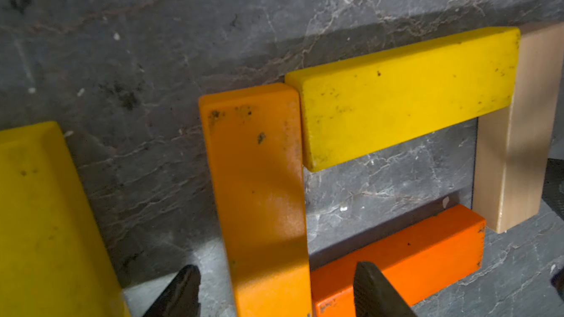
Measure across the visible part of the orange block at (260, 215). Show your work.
Actual span ≈ 2.7 cm
Edge pixels: (220, 222), (305, 208)
Apparent span = √((305 − 220)² + (222 − 208)²) = 86 px
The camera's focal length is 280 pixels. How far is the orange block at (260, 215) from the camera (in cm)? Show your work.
Distance = focal length × actual span / apparent span = 280 × 2.7 / 86 = 8.8 cm
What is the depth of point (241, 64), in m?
0.09
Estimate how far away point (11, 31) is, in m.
0.07
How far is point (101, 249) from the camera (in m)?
0.09
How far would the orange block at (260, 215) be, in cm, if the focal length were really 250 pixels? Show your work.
Distance = focal length × actual span / apparent span = 250 × 2.7 / 86 = 7.8 cm
